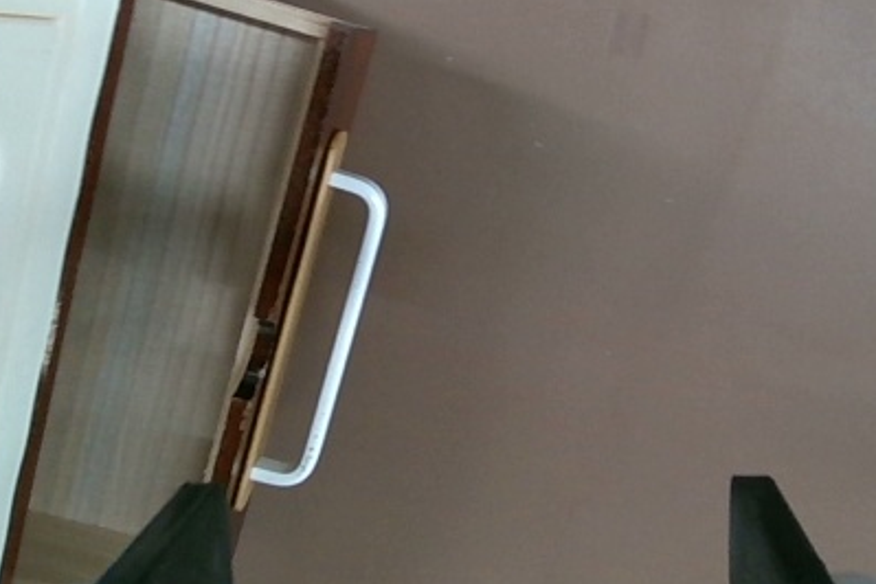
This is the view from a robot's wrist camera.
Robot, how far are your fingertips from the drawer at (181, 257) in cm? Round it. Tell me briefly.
About 32 cm from the drawer at (181, 257).
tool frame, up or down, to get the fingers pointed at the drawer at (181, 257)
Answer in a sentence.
The gripper should go down.
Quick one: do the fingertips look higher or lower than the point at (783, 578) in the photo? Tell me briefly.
In the photo, the fingertips appear higher than the point at (783, 578).
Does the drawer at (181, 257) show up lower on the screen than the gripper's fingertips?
No.
